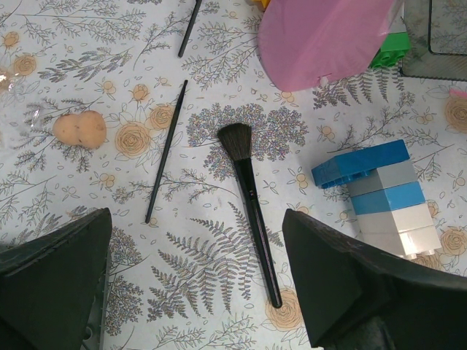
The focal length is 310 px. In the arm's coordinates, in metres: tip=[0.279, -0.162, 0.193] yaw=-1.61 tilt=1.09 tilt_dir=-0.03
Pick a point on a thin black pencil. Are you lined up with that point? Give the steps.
Thin black pencil: pixel (181, 95)
Spot straight below the gripper: (198, 233)
Offset right in the picture ≈ -0.021 m
Offset up in the picture ≈ 0.152 m
Picture right, in the arm's axes = (cos(yaw), sin(yaw)) = (cos(-1.61), sin(-1.61)) = (-0.039, -0.999)
Picture up, in the arm's axes = (-sin(yaw), cos(yaw)) = (0.999, -0.039)
Move = offset right × picture right + offset up × picture up = -0.021 × (-0.039, -0.999) + 0.152 × (0.999, -0.039) = (0.153, 0.015) m
Target = tip + move = (0.279, -0.162) + (0.153, 0.015) = (0.432, -0.147) m
Distance to move = √(0.153² + 0.015²) = 0.154 m
Lined up (within 0.02 m)? 0.154 ≥ 0.02, so no
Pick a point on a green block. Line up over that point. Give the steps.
Green block: pixel (396, 45)
Spot straight below the gripper: (198, 233)
Offset right in the picture ≈ 0.207 m
Offset up in the picture ≈ 0.193 m
Picture right, in the arm's axes = (cos(yaw), sin(yaw)) = (cos(-1.61), sin(-1.61)) = (-0.039, -0.999)
Picture up, in the arm's axes = (-sin(yaw), cos(yaw)) = (0.999, -0.039)
Move = offset right × picture right + offset up × picture up = 0.207 × (-0.039, -0.999) + 0.193 × (0.999, -0.039) = (0.185, -0.214) m
Target = tip + move = (0.279, -0.162) + (0.185, -0.214) = (0.464, -0.376) m
Distance to move = √(0.185² + (-0.214)²) = 0.283 m
Lined up already (within 0.02 m)? 0.283 ≥ 0.02, so no
